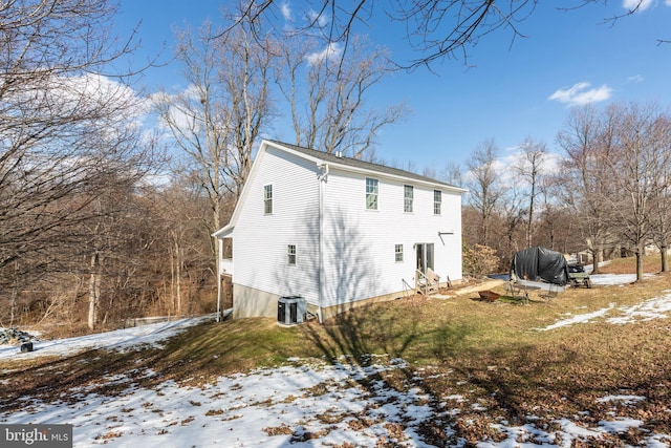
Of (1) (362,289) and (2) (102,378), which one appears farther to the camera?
(1) (362,289)

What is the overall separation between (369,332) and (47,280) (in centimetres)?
818

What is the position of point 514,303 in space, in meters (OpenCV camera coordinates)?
(7.20, 3.21, 12.75)

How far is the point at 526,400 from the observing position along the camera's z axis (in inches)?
184

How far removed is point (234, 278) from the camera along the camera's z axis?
1784 centimetres

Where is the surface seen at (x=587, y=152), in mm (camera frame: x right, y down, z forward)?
(18518, -5236, 23234)

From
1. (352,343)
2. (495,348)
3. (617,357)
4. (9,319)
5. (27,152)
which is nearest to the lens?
(27,152)

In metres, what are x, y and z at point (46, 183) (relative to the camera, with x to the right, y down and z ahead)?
(-4.11, -0.58, 4.50)

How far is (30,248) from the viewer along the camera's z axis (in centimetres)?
462

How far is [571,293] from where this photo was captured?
1443 cm

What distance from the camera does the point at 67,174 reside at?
4.65 m

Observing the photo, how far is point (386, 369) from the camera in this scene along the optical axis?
273 inches

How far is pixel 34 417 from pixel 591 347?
36.5ft

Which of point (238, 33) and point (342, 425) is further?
point (238, 33)

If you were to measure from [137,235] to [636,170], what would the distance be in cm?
2134

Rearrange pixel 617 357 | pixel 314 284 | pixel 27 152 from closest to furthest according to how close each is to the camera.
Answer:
pixel 27 152 < pixel 617 357 < pixel 314 284

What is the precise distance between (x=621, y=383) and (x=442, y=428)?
3.23m

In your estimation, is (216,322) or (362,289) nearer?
(362,289)

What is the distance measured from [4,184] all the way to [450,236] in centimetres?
1728

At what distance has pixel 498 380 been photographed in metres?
5.58

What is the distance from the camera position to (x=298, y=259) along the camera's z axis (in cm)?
1283

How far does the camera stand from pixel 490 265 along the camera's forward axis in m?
20.3

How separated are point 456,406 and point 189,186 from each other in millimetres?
23844
